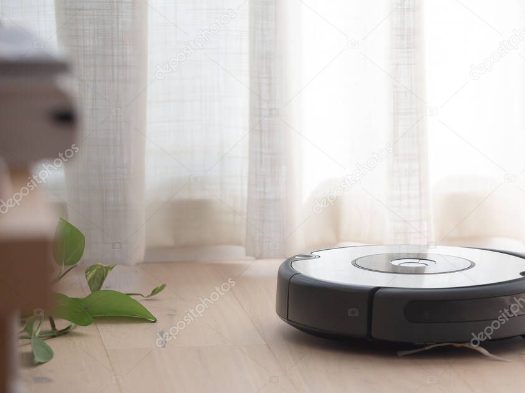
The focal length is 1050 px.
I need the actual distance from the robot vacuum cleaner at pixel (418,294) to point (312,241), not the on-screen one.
58 centimeters
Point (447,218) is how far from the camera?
179 centimeters
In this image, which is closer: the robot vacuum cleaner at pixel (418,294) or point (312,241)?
the robot vacuum cleaner at pixel (418,294)
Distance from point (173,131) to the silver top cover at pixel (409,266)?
56 centimeters
